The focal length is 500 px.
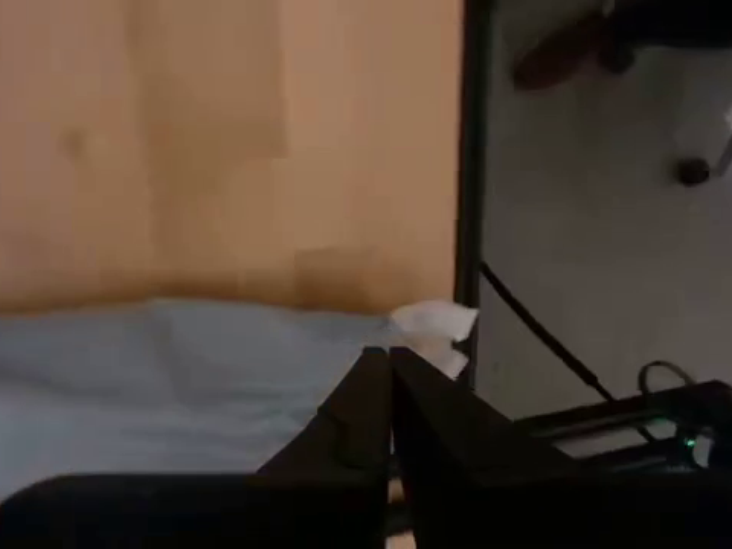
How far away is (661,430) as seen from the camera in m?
0.467

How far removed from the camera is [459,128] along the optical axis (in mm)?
343

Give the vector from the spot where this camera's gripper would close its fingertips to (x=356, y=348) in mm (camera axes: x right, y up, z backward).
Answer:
(-12, -25, -189)

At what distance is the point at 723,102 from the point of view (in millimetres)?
1252

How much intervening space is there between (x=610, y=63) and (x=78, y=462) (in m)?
1.267

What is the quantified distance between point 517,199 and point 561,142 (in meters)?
0.162

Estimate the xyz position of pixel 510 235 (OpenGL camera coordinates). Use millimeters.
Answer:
(342, 93, -1192)

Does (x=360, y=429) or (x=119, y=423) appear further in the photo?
(x=119, y=423)

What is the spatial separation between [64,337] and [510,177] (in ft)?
3.445

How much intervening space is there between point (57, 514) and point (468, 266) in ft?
1.168

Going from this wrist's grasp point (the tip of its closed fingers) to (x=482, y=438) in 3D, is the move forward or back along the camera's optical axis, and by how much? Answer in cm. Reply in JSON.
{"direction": "back", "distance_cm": 4.5}

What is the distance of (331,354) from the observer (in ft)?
0.965

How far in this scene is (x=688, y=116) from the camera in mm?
1234

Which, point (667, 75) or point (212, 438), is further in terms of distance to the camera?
point (667, 75)

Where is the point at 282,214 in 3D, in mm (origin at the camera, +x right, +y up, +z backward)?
(-55, 39, -322)

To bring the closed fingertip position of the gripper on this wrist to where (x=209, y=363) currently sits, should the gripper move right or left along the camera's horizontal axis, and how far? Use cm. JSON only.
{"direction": "left", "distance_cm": 9.3}

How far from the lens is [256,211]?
0.316 meters

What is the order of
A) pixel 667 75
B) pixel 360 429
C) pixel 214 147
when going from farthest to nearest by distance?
1. pixel 667 75
2. pixel 214 147
3. pixel 360 429

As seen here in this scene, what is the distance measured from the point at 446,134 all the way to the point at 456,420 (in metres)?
0.297

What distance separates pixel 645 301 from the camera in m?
1.368

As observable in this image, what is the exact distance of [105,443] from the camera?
10.40 inches

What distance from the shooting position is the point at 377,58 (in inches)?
12.33

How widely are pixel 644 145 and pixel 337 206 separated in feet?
3.806

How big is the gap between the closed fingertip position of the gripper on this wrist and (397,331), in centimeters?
20.2

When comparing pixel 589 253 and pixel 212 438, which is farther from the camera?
pixel 589 253

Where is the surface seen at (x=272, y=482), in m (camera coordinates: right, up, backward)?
(-0.007, -0.015, -0.034)

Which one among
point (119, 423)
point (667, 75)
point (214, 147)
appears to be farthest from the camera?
point (667, 75)
